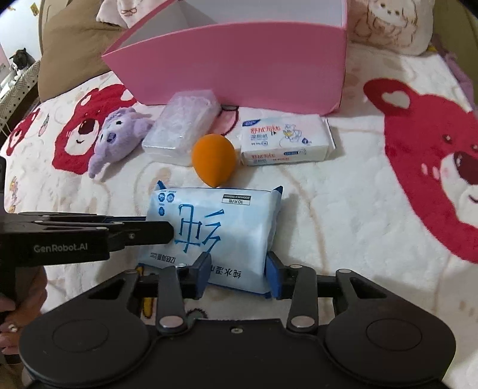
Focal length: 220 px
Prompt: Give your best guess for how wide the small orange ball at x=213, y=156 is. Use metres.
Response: 0.038 metres.

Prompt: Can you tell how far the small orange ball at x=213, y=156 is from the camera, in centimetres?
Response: 18.2 centimetres.

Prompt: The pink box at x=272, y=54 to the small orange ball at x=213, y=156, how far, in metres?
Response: 0.104 metres.

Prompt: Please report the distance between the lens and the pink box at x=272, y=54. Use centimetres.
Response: 15.5 centimetres.

